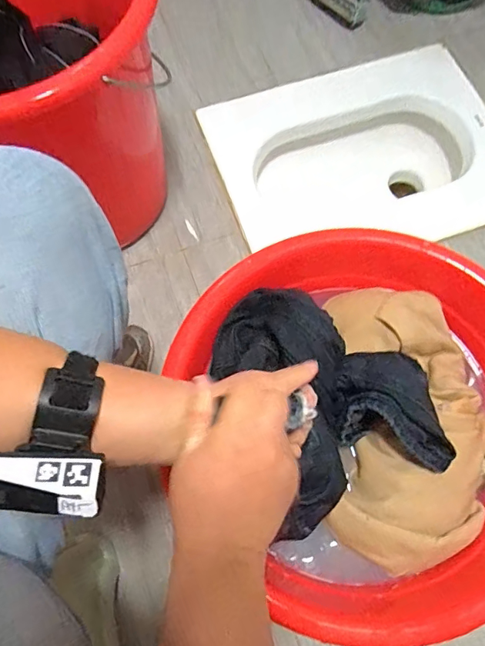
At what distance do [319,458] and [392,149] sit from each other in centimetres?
73.7

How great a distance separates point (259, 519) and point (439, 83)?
3.073ft

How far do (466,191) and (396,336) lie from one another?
0.42 meters

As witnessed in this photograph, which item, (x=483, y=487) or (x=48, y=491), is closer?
(x=48, y=491)

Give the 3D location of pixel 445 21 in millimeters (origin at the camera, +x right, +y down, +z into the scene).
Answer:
(418, -615, 987)

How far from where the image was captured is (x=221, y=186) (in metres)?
0.85

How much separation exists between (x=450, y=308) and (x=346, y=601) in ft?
1.25

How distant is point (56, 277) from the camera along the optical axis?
332 mm

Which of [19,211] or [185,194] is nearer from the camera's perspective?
[19,211]

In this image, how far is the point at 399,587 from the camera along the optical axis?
1.630 feet

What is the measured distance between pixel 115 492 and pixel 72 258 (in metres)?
0.43

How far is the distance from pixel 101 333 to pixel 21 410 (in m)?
0.10

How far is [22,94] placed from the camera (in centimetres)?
47.9

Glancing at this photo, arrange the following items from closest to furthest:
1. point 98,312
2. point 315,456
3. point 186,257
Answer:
1. point 98,312
2. point 315,456
3. point 186,257

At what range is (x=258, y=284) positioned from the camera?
596 millimetres

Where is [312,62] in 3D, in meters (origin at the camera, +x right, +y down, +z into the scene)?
(0.146, -0.538, 1.000)

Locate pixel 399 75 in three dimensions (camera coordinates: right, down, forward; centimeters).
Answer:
(30.6, -47.9, 93.1)

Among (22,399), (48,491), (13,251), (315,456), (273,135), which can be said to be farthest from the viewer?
(273,135)

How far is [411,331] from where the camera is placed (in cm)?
59.0

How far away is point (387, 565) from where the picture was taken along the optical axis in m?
0.51

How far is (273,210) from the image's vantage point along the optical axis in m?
0.97

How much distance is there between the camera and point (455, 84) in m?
0.90

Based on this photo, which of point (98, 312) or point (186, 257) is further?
point (186, 257)
